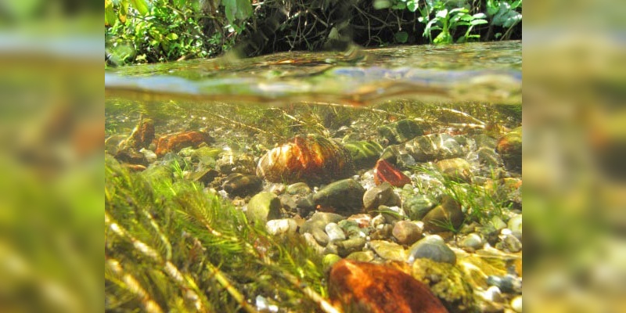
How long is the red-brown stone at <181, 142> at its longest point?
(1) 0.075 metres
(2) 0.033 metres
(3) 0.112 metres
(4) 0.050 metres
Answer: 3
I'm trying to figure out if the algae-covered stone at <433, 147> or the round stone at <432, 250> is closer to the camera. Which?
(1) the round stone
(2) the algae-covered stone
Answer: 1
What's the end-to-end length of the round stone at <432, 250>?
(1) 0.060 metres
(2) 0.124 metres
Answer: 1
